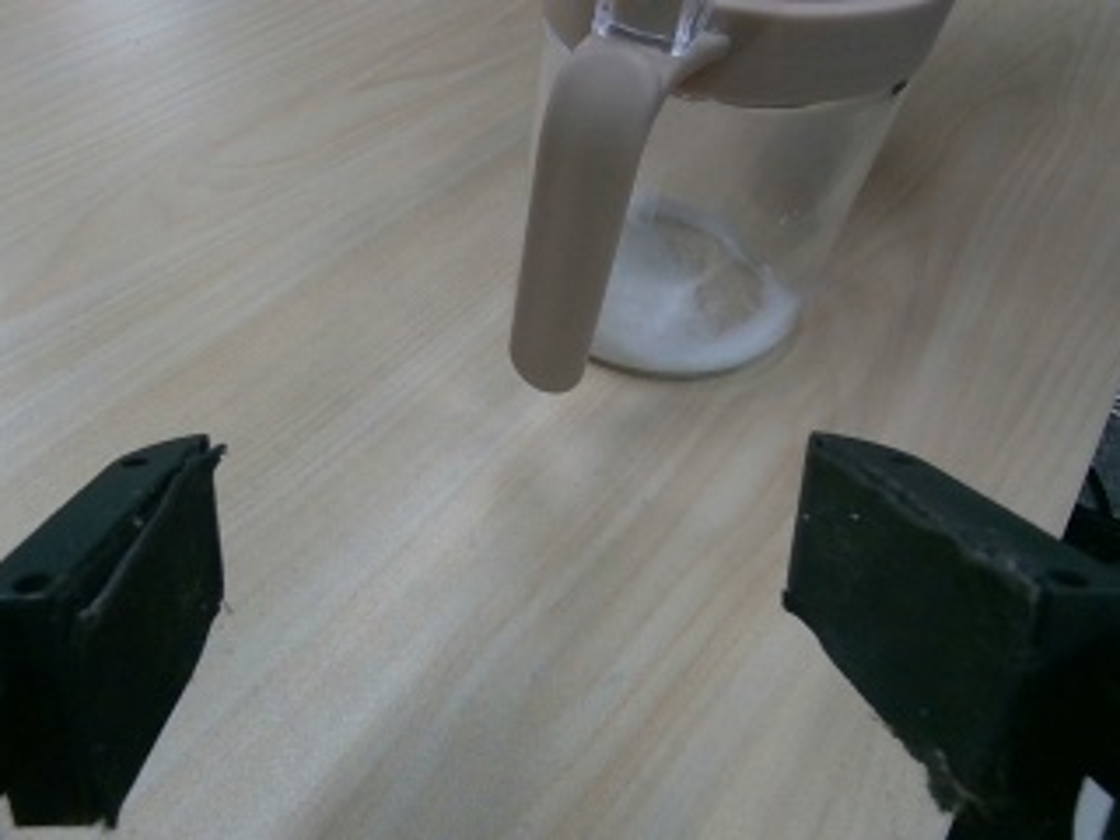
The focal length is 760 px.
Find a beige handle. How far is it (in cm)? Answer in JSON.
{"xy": [614, 78], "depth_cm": 12.2}
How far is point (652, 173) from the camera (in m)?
0.157
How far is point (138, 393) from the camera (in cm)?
19.4
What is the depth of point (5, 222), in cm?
24.0
